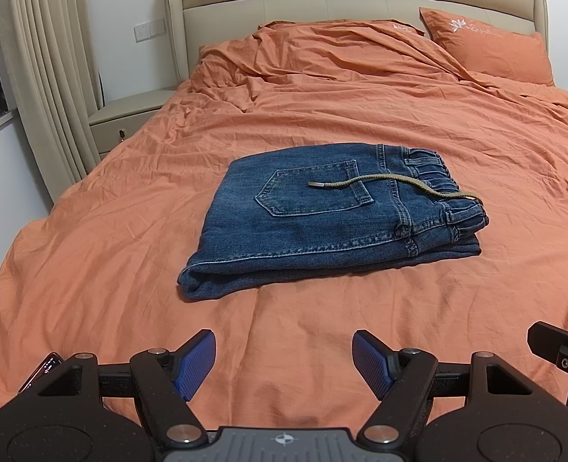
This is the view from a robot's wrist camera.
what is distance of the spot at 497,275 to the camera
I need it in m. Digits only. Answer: 0.312
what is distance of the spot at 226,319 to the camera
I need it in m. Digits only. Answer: 0.291
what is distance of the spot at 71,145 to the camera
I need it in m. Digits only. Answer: 1.158
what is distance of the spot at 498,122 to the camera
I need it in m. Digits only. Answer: 0.696
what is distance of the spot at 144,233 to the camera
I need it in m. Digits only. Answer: 0.403
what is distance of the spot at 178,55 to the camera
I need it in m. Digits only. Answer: 1.309
